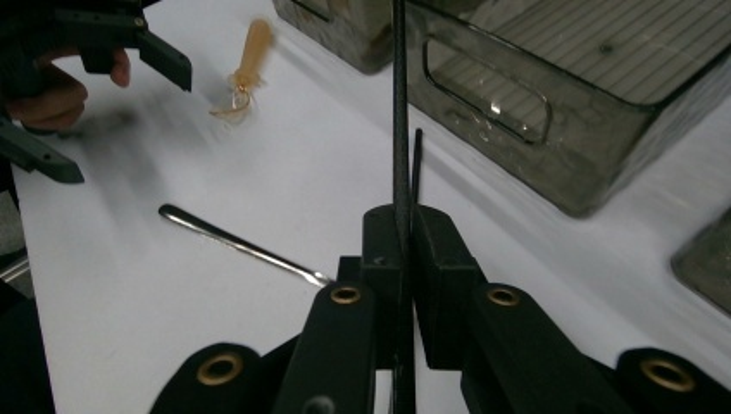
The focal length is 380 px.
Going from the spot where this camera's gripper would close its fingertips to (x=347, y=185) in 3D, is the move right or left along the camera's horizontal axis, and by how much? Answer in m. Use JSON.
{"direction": "left", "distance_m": 0.020}

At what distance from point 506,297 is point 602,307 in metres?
0.131

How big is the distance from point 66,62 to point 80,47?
7.50 inches

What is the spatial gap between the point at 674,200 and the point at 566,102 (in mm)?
93

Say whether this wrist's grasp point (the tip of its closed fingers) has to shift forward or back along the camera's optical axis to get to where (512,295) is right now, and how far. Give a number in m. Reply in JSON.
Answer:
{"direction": "back", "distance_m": 0.044}

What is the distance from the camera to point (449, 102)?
223 millimetres

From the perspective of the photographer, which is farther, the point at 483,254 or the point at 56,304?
the point at 56,304

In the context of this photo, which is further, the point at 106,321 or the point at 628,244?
the point at 106,321

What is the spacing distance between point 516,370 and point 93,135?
365 millimetres

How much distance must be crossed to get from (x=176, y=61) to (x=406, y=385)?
0.253 metres

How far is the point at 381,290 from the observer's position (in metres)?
0.074

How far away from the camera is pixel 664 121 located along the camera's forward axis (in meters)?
0.149

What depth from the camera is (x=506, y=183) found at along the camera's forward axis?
21.3cm

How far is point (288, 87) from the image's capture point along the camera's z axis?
300mm

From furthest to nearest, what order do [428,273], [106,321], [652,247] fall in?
1. [106,321]
2. [652,247]
3. [428,273]

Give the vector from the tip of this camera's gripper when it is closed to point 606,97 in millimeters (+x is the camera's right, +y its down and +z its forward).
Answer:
(80, -47, 25)

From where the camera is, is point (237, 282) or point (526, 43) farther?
point (526, 43)

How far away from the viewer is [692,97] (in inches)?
5.90

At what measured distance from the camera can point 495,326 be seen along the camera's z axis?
0.061 metres

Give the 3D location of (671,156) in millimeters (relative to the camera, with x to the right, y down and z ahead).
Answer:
(169, -28, 205)

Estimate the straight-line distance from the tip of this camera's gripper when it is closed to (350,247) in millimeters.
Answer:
98

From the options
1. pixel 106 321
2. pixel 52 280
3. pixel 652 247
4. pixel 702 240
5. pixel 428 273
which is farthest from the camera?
pixel 52 280

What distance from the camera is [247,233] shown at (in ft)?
0.739

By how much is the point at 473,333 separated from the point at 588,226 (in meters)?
0.156

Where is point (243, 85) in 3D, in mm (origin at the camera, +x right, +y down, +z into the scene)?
(-98, -98, 303)

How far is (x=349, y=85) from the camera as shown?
287 mm

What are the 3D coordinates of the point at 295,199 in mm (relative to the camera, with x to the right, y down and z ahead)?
(-43, -5, 233)
